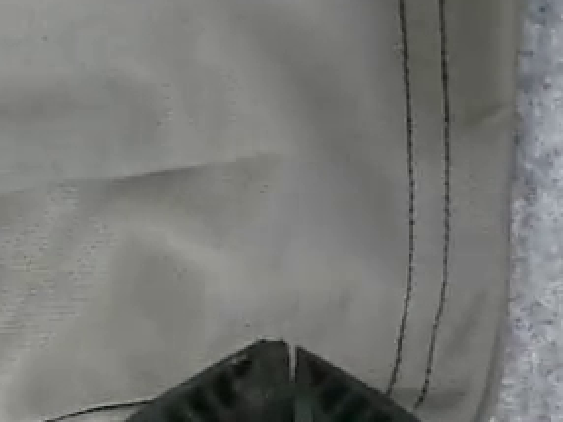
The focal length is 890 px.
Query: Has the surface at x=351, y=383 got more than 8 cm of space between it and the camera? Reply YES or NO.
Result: YES
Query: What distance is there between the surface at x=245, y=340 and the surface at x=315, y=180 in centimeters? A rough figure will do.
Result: 3 cm
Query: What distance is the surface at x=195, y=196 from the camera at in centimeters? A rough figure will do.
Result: 17 cm
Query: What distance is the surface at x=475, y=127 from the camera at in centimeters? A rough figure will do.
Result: 17 cm
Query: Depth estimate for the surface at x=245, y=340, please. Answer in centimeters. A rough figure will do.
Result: 17 cm
